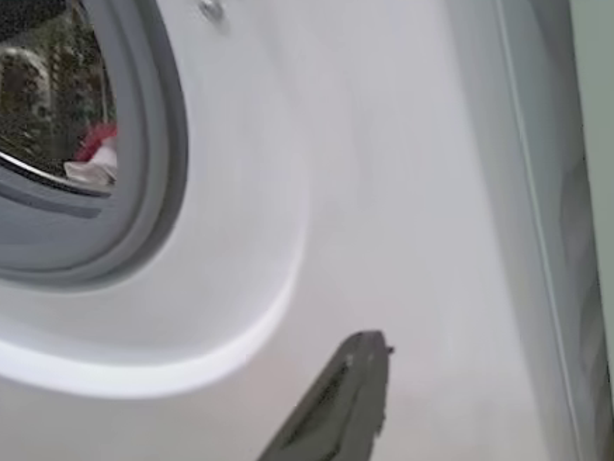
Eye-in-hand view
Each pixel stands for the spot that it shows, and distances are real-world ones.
| direct distance point (76, 302)–point (263, 159) | 0.212 m |
| direct distance point (545, 357)–point (401, 248) | 0.092 m |
| direct distance point (495, 430)–point (461, 70) | 0.210 m |
| farther one between point (76, 302) and point (135, 63) | Point (76, 302) |
